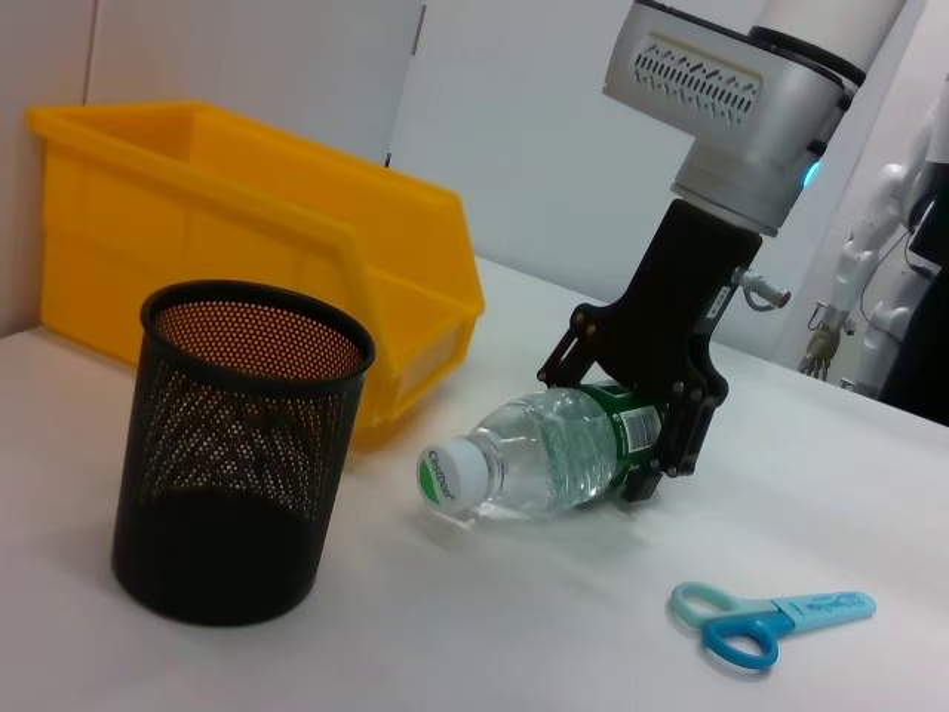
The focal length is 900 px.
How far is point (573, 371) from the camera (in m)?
0.487
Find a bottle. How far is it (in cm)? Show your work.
Pixel: (549, 453)
Edges: (523, 396), (562, 513)
Size in pixels = sqrt((562 - 523)^2 + (513 - 396)^2) = 123 px
True size ≈ 6.1 cm
Depth = focal length * true size / size in pixels = 900 * 6.1 / 123 = 44.6 cm
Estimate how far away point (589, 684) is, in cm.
35.7
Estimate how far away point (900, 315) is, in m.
1.814
